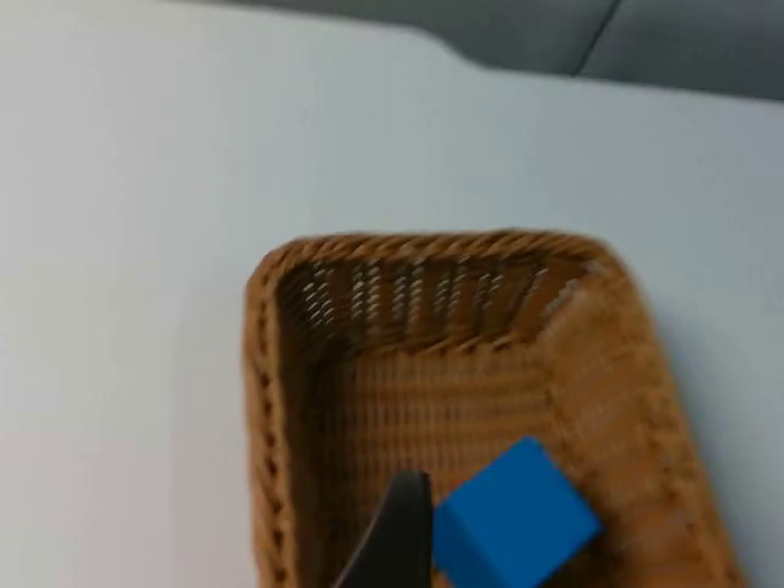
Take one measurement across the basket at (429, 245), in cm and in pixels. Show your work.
Physical span ≈ 20.2 cm
Edge pixels: (246, 409), (680, 409)
Apparent span = 680 − 246 = 434 px
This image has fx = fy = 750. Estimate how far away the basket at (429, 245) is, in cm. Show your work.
Distance from the camera = focal length × physical span ÷ apparent span = 750 × 20.2 ÷ 434 = 34.9 cm
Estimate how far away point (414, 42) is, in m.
0.55
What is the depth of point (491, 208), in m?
0.48
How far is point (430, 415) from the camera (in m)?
0.40
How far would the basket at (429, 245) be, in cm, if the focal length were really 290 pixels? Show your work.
Distance from the camera = focal length × physical span ÷ apparent span = 290 × 20.2 ÷ 434 = 13.5 cm
